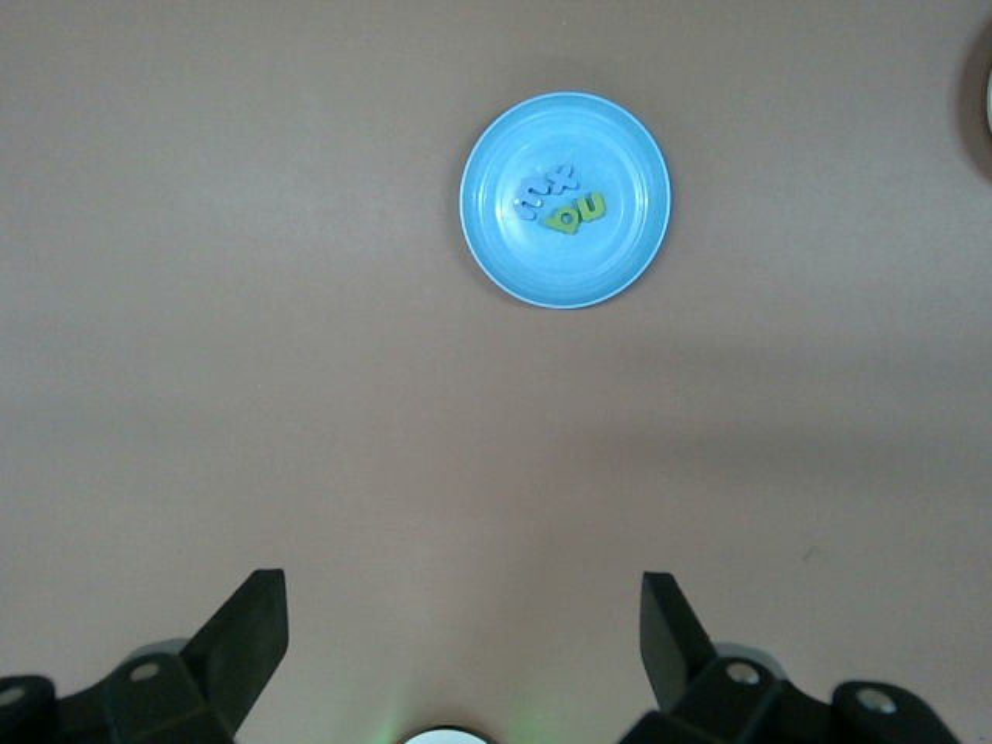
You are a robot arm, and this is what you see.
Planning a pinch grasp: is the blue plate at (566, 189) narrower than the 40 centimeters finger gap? Yes
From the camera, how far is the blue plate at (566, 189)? 585 millimeters
